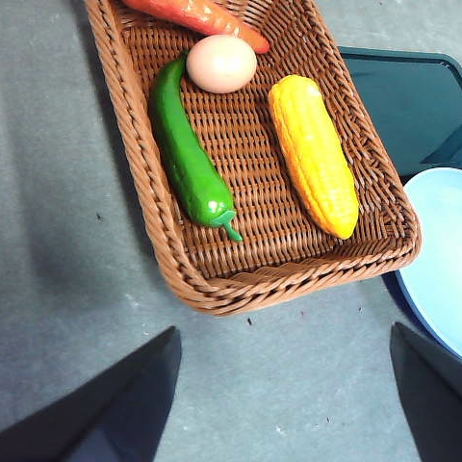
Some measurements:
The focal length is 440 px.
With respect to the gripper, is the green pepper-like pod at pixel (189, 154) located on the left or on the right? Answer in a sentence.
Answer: To center on the green pepper-like pod at pixel (189, 154), the arm must translate left.
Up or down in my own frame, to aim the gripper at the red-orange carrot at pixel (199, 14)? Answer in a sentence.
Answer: In the tool frame, pointing straight at the red-orange carrot at pixel (199, 14) requires the gripper to move up.
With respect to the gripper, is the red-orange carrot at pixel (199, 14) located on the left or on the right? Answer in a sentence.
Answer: To center on the red-orange carrot at pixel (199, 14), the arm must translate left.
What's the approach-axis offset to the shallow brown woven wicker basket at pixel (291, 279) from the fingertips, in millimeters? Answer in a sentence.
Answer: The shallow brown woven wicker basket at pixel (291, 279) lies ahead of the gripper tips, along the gripper axis, by 126mm.
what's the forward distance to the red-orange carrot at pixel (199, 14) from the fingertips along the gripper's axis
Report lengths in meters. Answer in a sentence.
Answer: The approach depth from the fingertips to the red-orange carrot at pixel (199, 14) is about 0.285m.
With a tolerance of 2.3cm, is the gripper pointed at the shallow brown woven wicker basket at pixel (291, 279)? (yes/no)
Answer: No.
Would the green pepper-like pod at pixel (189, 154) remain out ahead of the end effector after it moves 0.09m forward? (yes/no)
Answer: Yes.
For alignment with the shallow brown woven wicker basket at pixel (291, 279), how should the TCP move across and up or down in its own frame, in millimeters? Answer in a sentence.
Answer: To center the shallow brown woven wicker basket at pixel (291, 279) on the tool axis, the gripper moves 1mm right and 46mm down.
